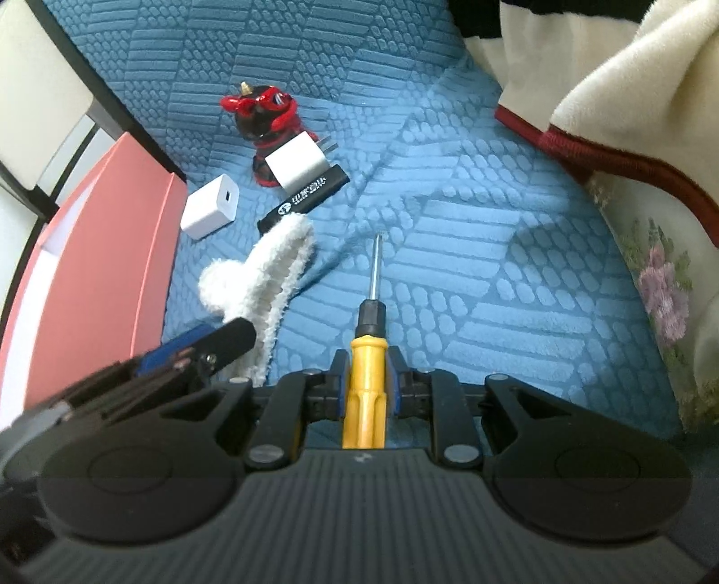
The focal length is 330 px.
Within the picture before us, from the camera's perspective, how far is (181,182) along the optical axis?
35.8 cm

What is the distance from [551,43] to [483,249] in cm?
12.8

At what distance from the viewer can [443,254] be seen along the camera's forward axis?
18.7 cm

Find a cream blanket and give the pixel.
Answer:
(629, 76)

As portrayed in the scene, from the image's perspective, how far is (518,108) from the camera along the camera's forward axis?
189 millimetres

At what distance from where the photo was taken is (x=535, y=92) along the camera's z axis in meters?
0.167

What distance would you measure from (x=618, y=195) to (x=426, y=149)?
0.144 meters

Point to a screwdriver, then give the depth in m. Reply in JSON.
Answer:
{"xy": [366, 359], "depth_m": 0.130}

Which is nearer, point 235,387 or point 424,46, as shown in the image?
point 235,387

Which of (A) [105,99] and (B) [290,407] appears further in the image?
(A) [105,99]

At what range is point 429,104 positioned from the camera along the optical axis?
0.248 metres

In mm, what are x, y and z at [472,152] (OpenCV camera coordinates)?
(77, -88, 215)

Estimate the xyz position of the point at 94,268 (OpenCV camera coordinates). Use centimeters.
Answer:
(-22.4, -0.6, 20.7)

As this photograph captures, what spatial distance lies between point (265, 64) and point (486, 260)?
283mm

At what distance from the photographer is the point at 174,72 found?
254mm

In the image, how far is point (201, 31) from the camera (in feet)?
0.752

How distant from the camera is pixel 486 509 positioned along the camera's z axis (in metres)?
0.040

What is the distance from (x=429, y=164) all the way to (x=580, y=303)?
0.142 metres

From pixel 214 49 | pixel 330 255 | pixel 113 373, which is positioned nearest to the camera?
pixel 113 373
